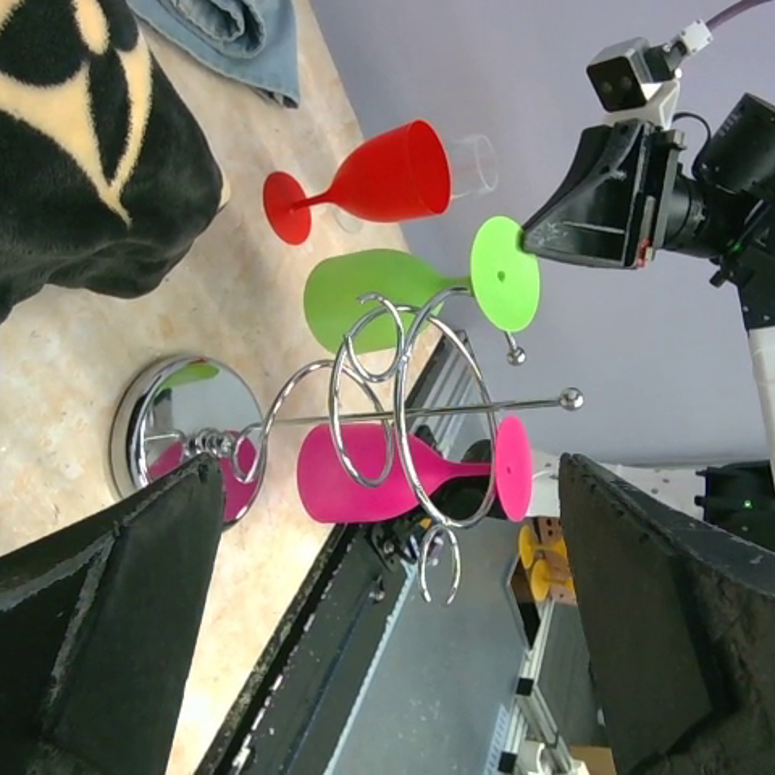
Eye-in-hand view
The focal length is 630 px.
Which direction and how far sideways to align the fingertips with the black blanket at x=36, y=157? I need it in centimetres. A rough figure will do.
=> Roughly 13 cm left.
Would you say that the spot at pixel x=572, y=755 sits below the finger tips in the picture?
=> Yes.
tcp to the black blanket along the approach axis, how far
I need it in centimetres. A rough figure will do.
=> 13 cm from the fingertips.
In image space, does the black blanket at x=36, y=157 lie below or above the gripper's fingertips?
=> The black blanket at x=36, y=157 appears above the gripper's fingertips in the shot.
